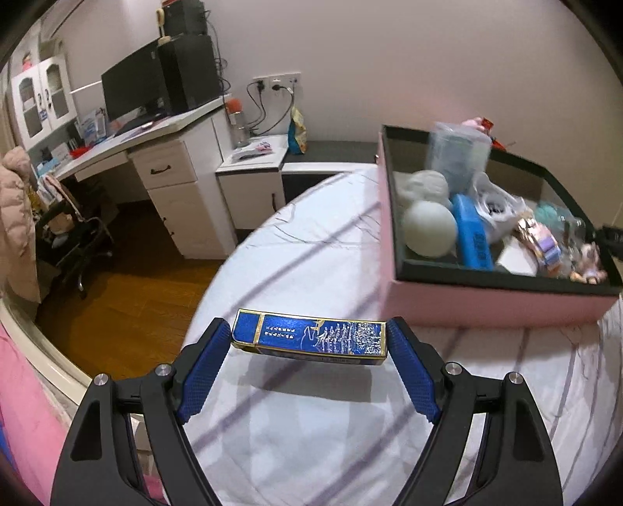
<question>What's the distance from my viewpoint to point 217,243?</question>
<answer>around 110.6 centimeters</answer>
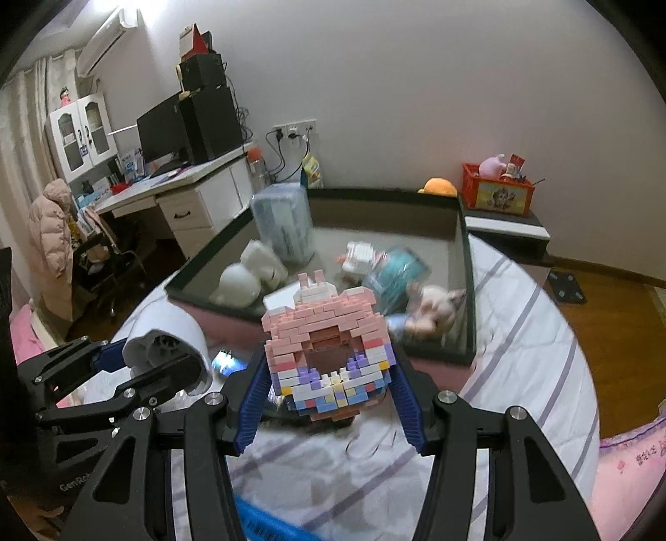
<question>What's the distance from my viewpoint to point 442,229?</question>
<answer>around 30.8 centimeters</answer>
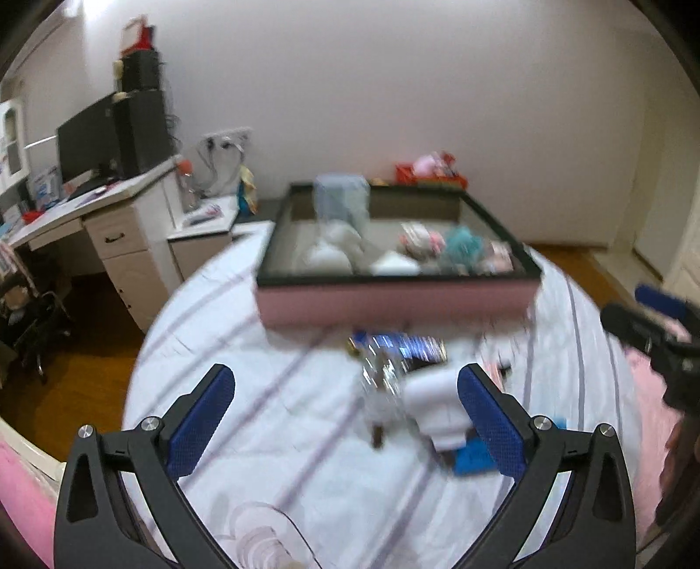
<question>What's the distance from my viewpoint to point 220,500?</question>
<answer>around 11.7 centimeters</answer>
